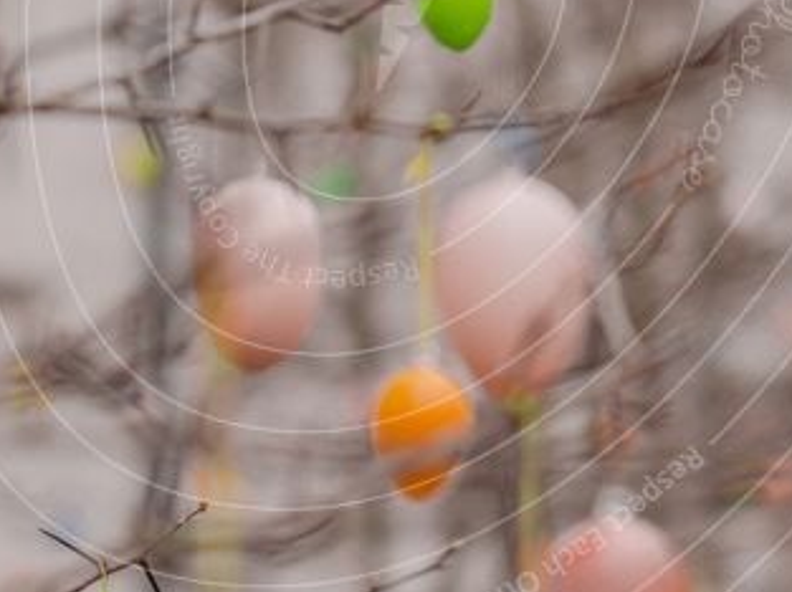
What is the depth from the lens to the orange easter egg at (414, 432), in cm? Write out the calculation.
Opposite edges: (419, 364), (419, 500)
Real span parallel to the image plane: about 5.2 cm
Apparent span = 500 - 364 = 136 px
Focal length: about 2200 px
Distance from the camera = focal length * real span / apparent span = 2200 * 5.2 / 136 = 84.1 cm
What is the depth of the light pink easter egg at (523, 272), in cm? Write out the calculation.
Opposite edges: (513, 172), (513, 400)
Real span parallel to the image plane: about 8.6 cm
Apparent span = 400 - 172 = 228 px
Distance from the camera = focal length * real span / apparent span = 2200 * 8.6 / 228 = 83.0 cm
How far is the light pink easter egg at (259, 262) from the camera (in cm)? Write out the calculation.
Opposite edges: (258, 176), (258, 371)
Real span parallel to the image plane: about 7.5 cm
Apparent span = 371 - 176 = 195 px
Distance from the camera = focal length * real span / apparent span = 2200 * 7.5 / 195 = 84.6 cm
